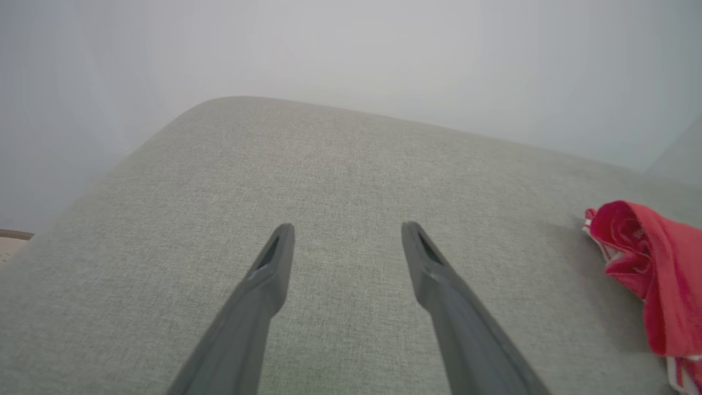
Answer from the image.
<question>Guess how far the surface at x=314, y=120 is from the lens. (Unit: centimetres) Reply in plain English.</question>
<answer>The surface at x=314, y=120 sits about 39.8 cm away.</answer>
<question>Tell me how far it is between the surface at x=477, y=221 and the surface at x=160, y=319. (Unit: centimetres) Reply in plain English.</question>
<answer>approx 26.5 cm</answer>
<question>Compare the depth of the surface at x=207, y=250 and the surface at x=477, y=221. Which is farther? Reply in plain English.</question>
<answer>Farther: the surface at x=477, y=221</answer>
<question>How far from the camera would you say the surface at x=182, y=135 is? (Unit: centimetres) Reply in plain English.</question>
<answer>I'd estimate 33.5 cm.</answer>
